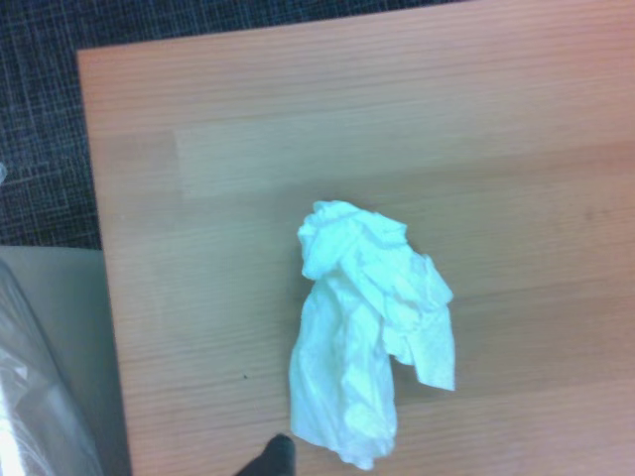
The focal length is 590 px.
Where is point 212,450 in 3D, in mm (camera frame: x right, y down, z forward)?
(-47, 86, 246)

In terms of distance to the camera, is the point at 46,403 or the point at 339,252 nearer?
the point at 339,252

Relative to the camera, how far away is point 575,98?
0.849ft

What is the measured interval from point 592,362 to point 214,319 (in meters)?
0.160

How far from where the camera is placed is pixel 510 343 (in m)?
0.253

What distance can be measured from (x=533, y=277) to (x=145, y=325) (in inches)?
6.48

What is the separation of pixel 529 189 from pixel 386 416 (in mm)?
114

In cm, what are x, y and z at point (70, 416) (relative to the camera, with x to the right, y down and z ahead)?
(-15.2, 10.5, 35.7)

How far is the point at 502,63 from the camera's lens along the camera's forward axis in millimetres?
260

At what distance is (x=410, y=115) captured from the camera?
25.7 cm

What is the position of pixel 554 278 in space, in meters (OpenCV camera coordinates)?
(0.097, 0.016, 0.255)

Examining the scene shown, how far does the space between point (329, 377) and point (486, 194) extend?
103mm

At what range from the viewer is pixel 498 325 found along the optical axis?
25.3 centimetres

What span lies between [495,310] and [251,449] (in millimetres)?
117

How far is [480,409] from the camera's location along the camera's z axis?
251mm

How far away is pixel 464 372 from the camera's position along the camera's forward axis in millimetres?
252

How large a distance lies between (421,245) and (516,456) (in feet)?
0.316

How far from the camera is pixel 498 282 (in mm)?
254

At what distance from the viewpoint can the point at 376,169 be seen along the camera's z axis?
25.5 centimetres

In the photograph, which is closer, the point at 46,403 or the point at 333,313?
the point at 333,313
